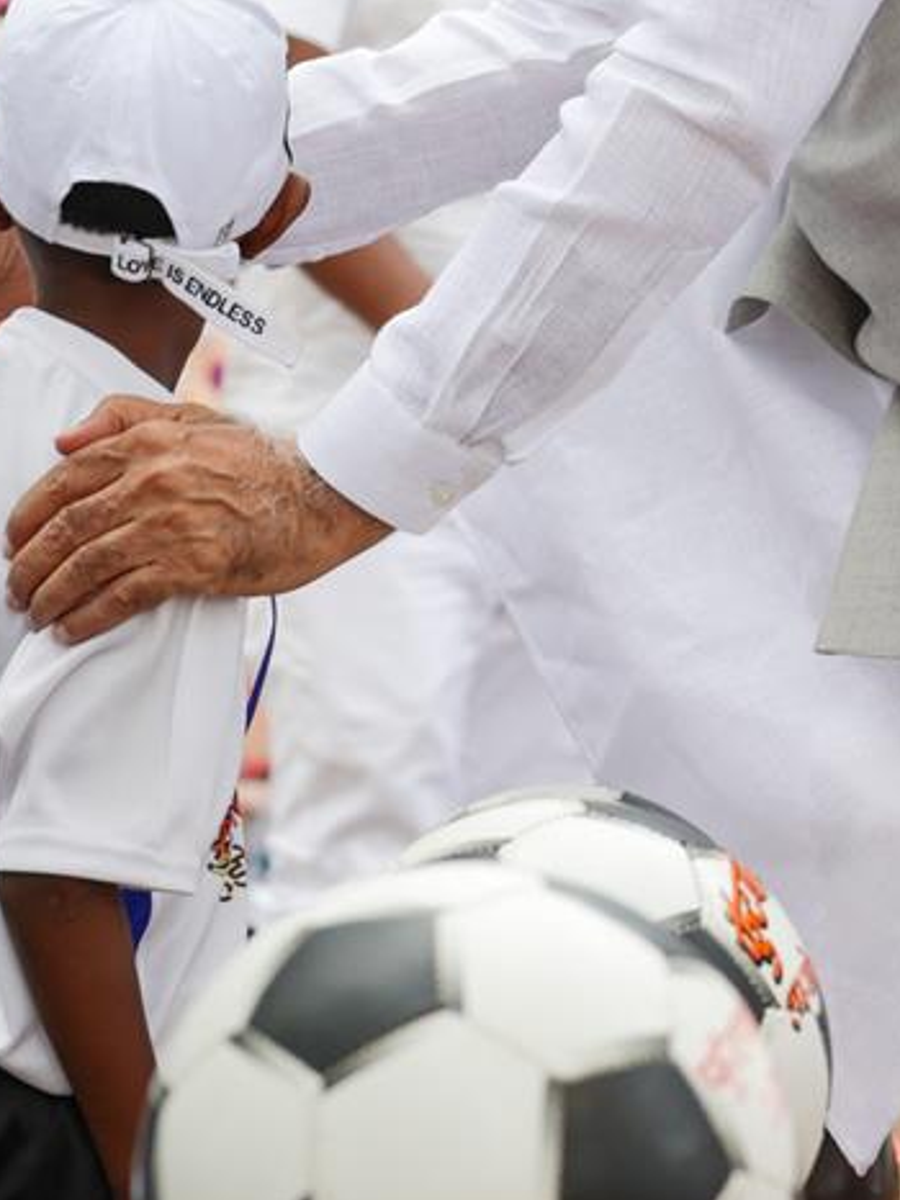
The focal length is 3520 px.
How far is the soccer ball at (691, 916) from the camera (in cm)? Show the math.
Opposite edges: (422, 837), (818, 1152)
True size ≈ 34.2 cm
Apparent size = sqrt((818 - 422)^2 + (1152 - 837)^2) = 506 px
Distance from the camera = focal length * true size / apparent size = 3520 * 34.2 / 506 = 237.9 cm
